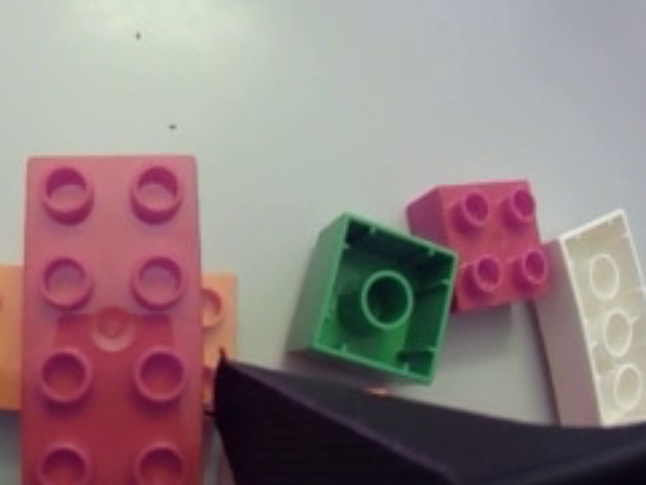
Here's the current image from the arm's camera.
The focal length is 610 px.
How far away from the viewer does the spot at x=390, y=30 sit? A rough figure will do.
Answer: 182 mm
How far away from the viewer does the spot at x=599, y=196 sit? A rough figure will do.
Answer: 197 mm
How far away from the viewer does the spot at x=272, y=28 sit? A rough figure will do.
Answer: 169 mm
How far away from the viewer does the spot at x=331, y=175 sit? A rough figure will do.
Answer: 164 mm
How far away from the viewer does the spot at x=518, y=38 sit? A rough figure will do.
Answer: 201 mm
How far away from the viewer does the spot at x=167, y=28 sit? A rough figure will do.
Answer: 158 mm
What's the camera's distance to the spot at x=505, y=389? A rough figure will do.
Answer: 169 mm
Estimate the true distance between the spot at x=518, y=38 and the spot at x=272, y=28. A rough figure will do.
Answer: 92 mm
